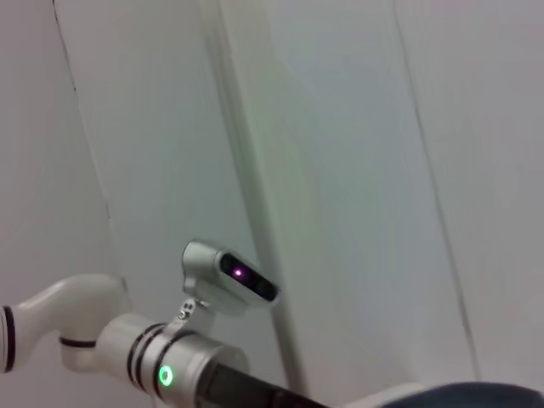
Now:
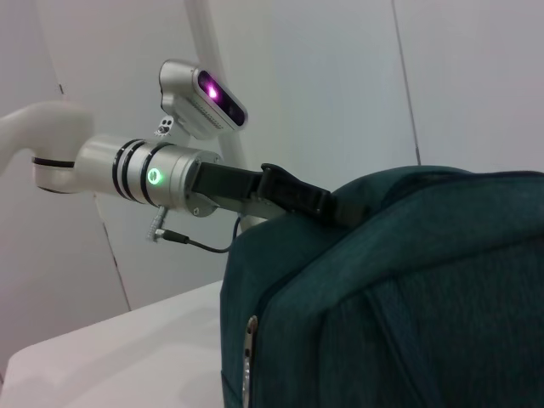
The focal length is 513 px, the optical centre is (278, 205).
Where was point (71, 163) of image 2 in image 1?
[93, 343]
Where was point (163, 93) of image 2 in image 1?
[186, 275]
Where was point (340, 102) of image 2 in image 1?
[378, 246]
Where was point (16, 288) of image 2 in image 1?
out of view
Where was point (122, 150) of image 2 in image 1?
[143, 335]
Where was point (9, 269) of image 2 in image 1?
[48, 392]
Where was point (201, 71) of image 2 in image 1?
[225, 254]
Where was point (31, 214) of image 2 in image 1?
hidden
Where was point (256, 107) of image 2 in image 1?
[296, 234]
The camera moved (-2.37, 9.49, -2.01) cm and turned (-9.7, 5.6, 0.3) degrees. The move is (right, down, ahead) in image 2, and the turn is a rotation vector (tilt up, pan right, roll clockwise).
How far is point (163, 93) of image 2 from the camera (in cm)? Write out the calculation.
Match in image 1: (186, 275)
Lens distortion: small
Without the rotation = (186, 275) rotated by (9.7, -5.6, -0.3) degrees = (134, 189)
Shift in y = 189 − 93 = 96 px
Pixels from centre = 189 − 205 = -16 px
Depth = (focal length × move down − pixels from centre × move ahead) / shift = (513 × 9.49 − (-16) × (-2.01)) / 96 = (4868.37 − 32.16) / 96 = 4836.21 / 96 = 50.4 cm
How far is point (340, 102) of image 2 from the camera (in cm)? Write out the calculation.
Match in image 1: (378, 246)
Lens distortion: small
Without the rotation = (378, 246) rotated by (9.7, -5.6, -0.3) degrees = (327, 159)
Shift in y = 159 − 102 = 57 px
Pixels from centre = 159 − 205 = -46 px
Depth = (focal length × move down − pixels from centre × move ahead) / shift = (513 × 9.49 − (-46) × (-2.01)) / 57 = (4868.37 − 92.46) / 57 = 4775.91 / 57 = 83.8 cm
